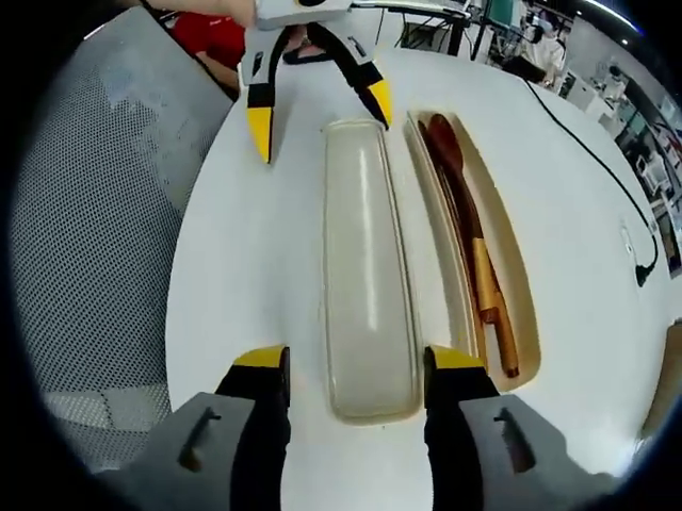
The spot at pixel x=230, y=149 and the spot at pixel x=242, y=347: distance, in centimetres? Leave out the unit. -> 19.4
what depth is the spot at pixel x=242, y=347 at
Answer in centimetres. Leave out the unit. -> 12.4
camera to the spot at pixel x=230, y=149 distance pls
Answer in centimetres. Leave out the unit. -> 19.8
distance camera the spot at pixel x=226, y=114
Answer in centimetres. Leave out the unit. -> 23.9
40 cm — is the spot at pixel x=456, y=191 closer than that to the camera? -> Yes
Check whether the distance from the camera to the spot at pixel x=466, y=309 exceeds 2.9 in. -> Yes
